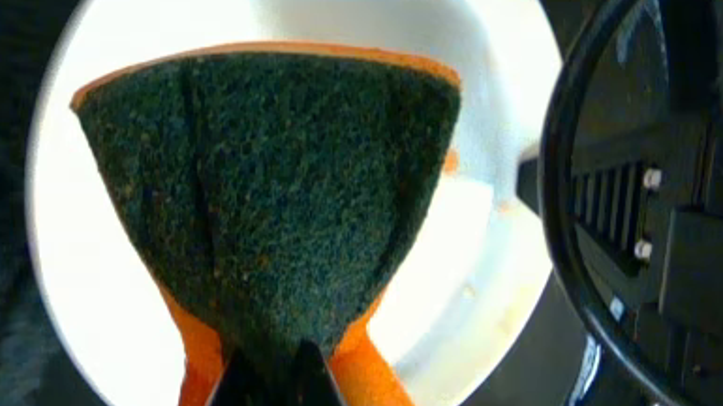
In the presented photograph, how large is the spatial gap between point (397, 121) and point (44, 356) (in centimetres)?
14.0

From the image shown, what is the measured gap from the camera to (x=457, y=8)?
8.43 inches

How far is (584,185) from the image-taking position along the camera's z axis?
0.703ft

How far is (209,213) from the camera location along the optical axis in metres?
0.085

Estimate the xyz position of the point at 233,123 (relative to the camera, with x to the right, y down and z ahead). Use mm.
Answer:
(-18, -11, 86)

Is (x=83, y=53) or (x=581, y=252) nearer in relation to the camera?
(x=83, y=53)

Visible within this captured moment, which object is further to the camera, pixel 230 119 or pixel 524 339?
pixel 524 339

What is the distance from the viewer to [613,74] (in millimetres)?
275

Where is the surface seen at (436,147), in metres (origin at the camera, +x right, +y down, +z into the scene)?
(0.011, -0.008, 0.094)

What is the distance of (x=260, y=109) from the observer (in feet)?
0.284

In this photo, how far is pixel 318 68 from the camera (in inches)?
3.48

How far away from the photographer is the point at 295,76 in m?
0.088

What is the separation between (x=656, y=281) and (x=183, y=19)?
5.88 inches

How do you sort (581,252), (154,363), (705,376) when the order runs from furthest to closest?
(581,252) > (154,363) > (705,376)

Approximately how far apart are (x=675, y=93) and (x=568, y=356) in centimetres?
12.9

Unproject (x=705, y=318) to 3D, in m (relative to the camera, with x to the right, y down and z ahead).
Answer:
(0.081, 0.027, 0.158)

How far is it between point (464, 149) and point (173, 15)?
11.8 cm

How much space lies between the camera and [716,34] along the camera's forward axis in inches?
10.94

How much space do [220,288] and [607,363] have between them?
0.844 ft

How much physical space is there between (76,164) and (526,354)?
0.658 ft

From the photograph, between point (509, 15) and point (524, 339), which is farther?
point (524, 339)

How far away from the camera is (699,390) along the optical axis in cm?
15.9

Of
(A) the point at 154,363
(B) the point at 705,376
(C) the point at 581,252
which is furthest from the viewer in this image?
(C) the point at 581,252
